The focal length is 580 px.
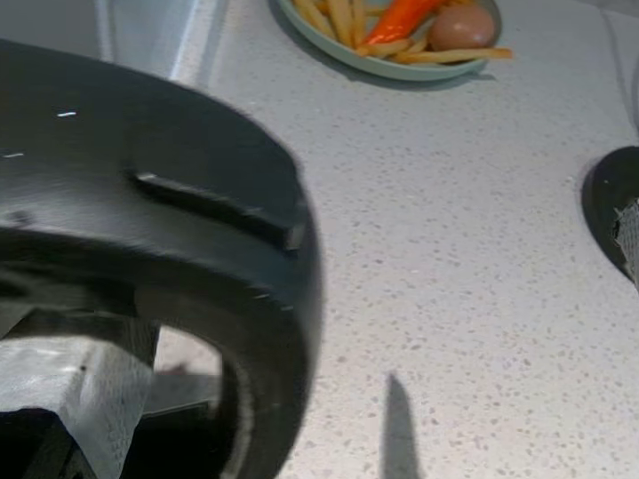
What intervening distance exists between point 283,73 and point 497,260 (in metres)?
0.211

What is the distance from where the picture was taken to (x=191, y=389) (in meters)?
0.285

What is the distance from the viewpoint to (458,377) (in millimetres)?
319

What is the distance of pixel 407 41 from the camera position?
0.469 m

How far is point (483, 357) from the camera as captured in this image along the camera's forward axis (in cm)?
32.9

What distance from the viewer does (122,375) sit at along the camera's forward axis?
94 mm

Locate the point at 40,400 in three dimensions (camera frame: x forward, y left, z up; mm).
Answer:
(77, 36, -21)

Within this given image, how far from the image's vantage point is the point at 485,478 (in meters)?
0.288

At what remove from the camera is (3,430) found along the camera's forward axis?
7.3 cm

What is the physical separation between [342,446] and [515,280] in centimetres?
16.1

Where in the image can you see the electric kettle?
(75, 168)

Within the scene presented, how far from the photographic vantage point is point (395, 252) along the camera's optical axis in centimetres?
36.2

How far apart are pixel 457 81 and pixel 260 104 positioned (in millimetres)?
175

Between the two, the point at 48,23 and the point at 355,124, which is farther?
the point at 355,124

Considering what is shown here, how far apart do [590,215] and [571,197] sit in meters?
0.023

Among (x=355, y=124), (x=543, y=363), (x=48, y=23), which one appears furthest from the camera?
(x=355, y=124)

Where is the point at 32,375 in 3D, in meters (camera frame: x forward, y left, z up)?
(0.080, 0.039, -0.019)

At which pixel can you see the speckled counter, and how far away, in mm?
[457, 294], 352 mm

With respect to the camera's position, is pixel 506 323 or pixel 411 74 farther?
pixel 411 74
